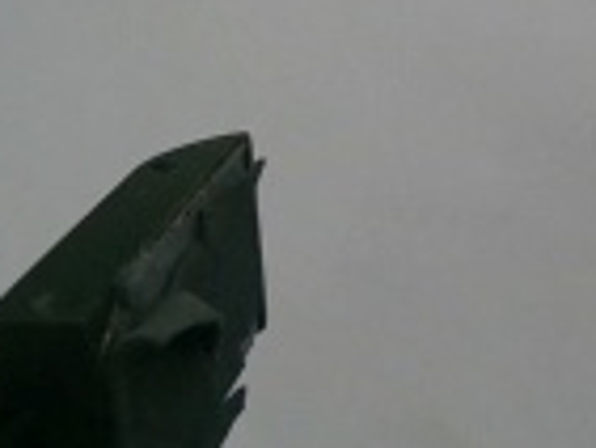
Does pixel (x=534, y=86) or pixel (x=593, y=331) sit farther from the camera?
Pixel (x=534, y=86).
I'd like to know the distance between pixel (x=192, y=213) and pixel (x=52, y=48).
About 17.9cm.
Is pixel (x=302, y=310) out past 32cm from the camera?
No.
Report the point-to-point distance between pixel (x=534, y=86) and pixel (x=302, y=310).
About 8.0cm.
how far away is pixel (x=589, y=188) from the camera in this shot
About 20.1cm.
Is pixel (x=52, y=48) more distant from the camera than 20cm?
Yes.
